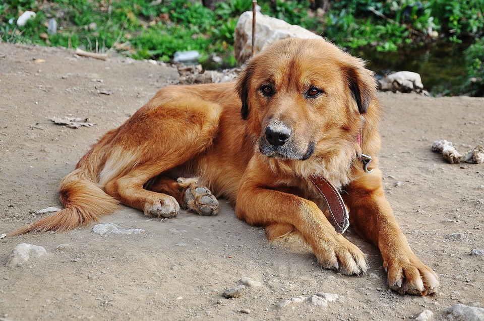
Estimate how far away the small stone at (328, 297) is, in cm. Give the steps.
Edge pixels: (316, 295), (338, 297)
Real span: about 12.0 cm
Apparent span = sqrt((338 - 316)^2 + (297 - 295)^2) = 22 px
Focal length: about 470 px
Depth = focal length * real span / apparent span = 470 * 12.0 / 22 = 256.4 cm
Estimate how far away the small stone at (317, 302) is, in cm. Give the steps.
Edge pixels: (309, 297), (327, 305)
Real span: about 10.1 cm
Apparent span = sqrt((327 - 309)^2 + (305 - 297)^2) = 20 px
Depth = focal length * real span / apparent span = 470 * 10.1 / 20 = 237.3 cm
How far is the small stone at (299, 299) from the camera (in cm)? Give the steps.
Edge pixels: (290, 300), (307, 297)
Real span: about 8.9 cm
Apparent span = sqrt((307 - 290)^2 + (300 - 297)^2) = 17 px
Depth = focal length * real span / apparent span = 470 * 8.9 / 17 = 246.1 cm
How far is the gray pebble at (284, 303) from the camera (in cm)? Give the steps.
Edge pixels: (276, 306), (290, 300)
Real span: about 7.9 cm
Apparent span = sqrt((290 - 276)^2 + (306 - 300)^2) = 15 px
Depth = focal length * real span / apparent span = 470 * 7.9 / 15 = 247.5 cm
